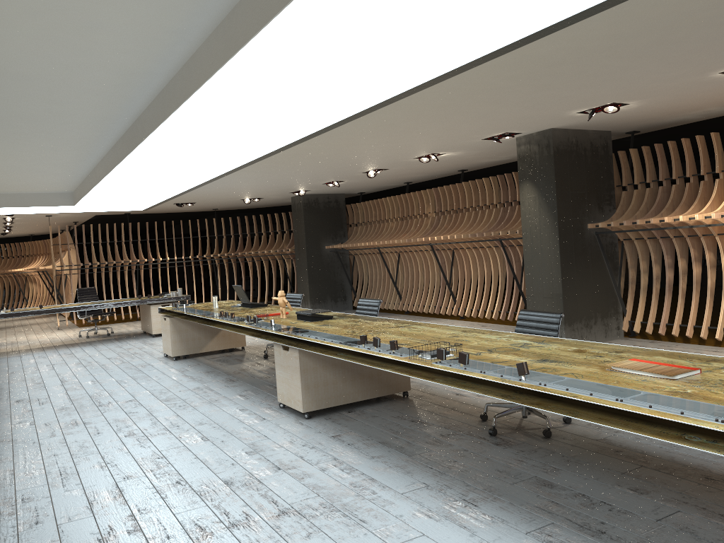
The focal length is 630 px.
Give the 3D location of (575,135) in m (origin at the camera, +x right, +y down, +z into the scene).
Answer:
(2.73, -1.61, 8.04)

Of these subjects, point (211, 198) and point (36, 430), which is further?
point (211, 198)

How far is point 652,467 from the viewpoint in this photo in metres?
3.78

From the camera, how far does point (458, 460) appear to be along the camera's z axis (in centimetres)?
414

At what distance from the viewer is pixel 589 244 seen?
8.14 m

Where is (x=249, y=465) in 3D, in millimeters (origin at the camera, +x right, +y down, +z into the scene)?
(-780, 1416, 4333)

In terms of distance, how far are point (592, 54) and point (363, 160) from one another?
5.10 meters

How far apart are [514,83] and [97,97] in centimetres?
344

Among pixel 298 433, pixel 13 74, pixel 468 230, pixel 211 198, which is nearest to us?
pixel 13 74

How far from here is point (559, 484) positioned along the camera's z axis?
11.9 feet

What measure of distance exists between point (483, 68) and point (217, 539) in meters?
3.78

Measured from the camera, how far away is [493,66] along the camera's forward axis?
4860 mm

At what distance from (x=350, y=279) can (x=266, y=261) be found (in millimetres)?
2798

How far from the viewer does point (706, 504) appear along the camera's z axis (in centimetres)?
324

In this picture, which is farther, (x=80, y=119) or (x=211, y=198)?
(x=211, y=198)

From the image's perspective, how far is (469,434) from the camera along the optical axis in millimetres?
4684

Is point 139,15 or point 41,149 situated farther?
point 41,149

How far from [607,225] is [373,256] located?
6824mm

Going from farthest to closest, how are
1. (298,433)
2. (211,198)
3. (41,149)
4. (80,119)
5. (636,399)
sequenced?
(211,198) → (41,149) → (80,119) → (298,433) → (636,399)

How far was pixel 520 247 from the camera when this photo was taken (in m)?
10.2

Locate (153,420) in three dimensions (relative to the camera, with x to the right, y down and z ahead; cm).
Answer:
(-191, 147, 577)

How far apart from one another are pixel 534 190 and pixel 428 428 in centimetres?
428

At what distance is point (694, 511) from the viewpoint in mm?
3166
